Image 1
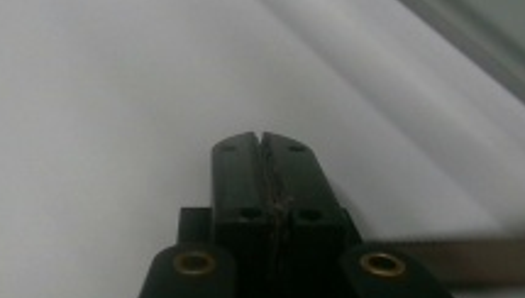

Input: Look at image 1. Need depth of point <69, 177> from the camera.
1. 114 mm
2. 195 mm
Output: 1
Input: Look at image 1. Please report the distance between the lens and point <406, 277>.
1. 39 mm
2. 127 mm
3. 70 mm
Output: 3
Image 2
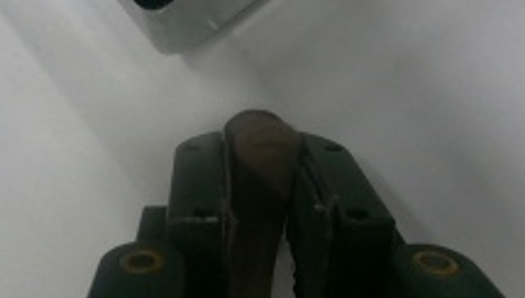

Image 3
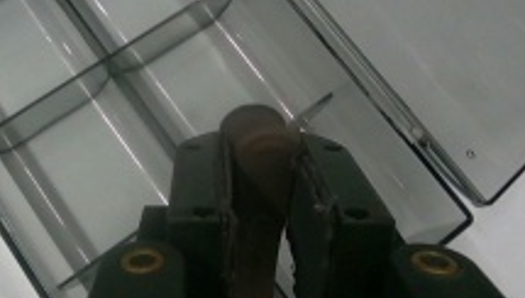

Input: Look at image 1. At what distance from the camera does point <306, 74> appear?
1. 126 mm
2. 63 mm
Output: 1
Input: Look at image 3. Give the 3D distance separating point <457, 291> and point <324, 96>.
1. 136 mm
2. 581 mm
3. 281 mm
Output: 1
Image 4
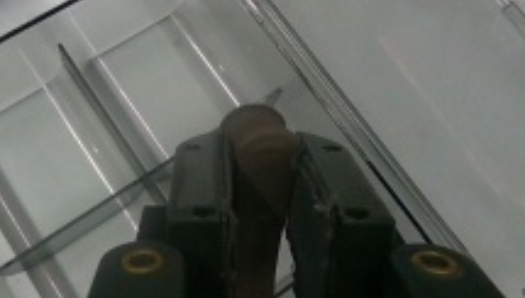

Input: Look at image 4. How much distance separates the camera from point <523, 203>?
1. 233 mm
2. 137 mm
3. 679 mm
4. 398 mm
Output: 1
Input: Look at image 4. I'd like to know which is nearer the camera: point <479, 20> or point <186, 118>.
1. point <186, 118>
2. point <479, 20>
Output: 1
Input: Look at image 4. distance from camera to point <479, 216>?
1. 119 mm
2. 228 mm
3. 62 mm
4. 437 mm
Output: 2
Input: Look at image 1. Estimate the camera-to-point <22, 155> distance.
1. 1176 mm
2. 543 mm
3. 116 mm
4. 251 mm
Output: 3
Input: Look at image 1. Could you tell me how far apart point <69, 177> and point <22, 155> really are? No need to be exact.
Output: 13 mm.
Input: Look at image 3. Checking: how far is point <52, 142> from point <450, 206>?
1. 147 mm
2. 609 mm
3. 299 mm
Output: 1
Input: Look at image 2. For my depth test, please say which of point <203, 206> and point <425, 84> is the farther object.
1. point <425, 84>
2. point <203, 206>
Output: 1
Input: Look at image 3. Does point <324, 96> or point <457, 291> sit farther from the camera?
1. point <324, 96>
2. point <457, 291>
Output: 1
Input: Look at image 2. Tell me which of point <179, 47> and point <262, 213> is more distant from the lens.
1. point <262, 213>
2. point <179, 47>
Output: 2
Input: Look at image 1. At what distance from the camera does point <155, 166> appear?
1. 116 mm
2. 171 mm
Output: 1
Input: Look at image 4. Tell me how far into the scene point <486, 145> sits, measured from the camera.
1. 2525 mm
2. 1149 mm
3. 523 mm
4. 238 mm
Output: 4
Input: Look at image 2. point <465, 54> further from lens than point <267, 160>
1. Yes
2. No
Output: 1
